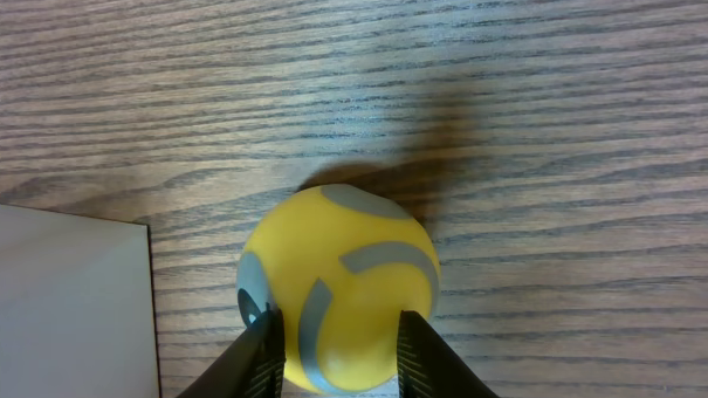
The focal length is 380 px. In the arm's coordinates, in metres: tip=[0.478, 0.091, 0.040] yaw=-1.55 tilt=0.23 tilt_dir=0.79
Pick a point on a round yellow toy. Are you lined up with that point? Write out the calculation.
Round yellow toy: pixel (339, 265)
Going straight down, the gripper lands at: (333, 333)
Offset right in the image ≈ 0.001 m
Offset up in the image ≈ 0.017 m
Image right, in the arm's axes = (cos(yaw), sin(yaw)) = (cos(-1.55), sin(-1.55)) = (0.021, -1.000)
Image up, in the arm's axes = (-sin(yaw), cos(yaw)) = (1.000, 0.021)
Move = offset right × image right + offset up × image up = 0.001 × (0.021, -1.000) + 0.017 × (1.000, 0.021) = (0.017, -0.001) m
New position = tip + move = (0.478, 0.091) + (0.017, -0.001) = (0.495, 0.090) m
Length of the move = √(0.017² + (-0.001)²) = 0.017 m
Lined up (within 0.02 m)? 0.017 < 0.02, so yes
